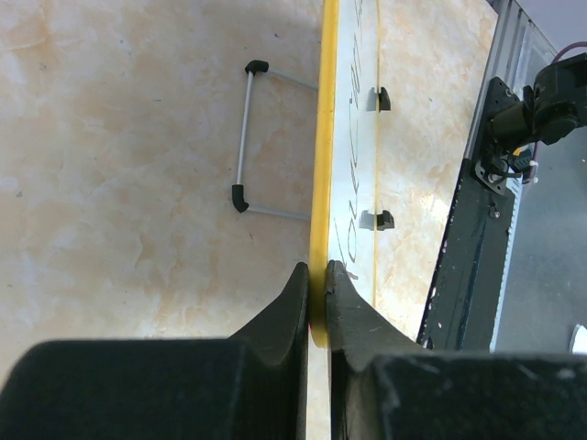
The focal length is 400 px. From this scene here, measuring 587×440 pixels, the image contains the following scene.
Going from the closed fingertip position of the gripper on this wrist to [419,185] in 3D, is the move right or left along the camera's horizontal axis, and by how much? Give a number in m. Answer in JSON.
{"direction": "right", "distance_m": 0.151}

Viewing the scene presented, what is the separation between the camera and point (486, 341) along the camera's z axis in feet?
1.628

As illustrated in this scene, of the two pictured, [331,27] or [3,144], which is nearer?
[331,27]

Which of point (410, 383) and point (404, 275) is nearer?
point (410, 383)

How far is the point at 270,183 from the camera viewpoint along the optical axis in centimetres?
38.9

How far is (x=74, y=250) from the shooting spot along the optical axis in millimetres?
302

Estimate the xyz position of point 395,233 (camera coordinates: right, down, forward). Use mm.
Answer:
(121, 16, 460)

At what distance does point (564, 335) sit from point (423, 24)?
0.519 meters

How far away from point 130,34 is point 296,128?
172mm

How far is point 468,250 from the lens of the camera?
0.513 meters

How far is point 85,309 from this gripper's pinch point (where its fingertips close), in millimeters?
225

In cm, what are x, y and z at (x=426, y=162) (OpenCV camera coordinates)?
(17.6, -7.5, 51.0)

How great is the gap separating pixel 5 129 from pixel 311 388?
12.54 inches

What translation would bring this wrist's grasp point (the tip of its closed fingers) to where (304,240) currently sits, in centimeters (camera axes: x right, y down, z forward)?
(0.1, 0.1, 24.8)

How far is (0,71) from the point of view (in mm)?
302

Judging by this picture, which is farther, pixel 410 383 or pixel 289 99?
pixel 289 99

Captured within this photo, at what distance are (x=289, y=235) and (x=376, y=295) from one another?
12.4 centimetres

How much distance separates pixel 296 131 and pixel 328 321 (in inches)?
13.55

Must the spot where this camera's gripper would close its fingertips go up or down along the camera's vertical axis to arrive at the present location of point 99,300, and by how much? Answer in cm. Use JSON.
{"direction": "down", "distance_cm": 4.0}

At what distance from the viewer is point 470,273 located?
19.99 inches

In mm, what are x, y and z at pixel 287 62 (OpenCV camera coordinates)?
(-6, -170, 428)

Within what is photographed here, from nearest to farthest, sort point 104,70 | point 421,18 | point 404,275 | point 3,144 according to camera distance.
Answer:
1. point 3,144
2. point 104,70
3. point 404,275
4. point 421,18

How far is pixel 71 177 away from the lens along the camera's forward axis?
12.22 inches

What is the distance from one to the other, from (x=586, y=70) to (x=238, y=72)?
41.1cm

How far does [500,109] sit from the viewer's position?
574 mm

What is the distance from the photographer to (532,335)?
544mm

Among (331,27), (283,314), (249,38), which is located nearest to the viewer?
(283,314)
